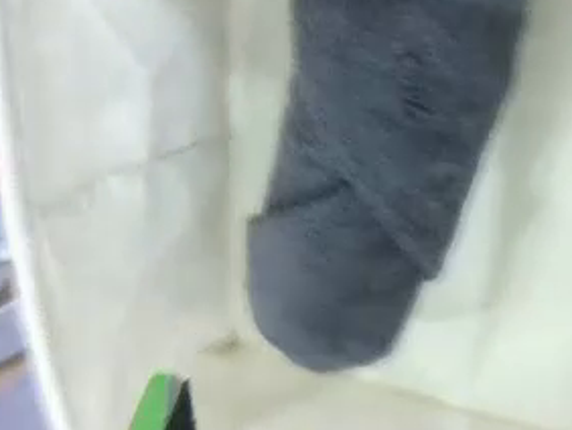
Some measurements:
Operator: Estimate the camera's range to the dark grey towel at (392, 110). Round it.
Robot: Estimated at 10 in.
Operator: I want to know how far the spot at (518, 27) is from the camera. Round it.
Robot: Close to 9 in.
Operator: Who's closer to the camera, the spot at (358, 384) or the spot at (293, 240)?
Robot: The spot at (293, 240), it seems.
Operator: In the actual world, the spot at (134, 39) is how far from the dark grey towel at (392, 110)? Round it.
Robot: It's about 4 in.
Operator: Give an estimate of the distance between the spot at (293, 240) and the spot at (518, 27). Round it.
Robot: About 4 in.
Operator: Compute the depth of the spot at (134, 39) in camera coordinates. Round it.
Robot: It's 11 in away.
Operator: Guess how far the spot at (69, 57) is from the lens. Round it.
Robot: Somewhere near 10 in.
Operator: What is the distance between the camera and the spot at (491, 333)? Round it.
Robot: Maybe 13 in.
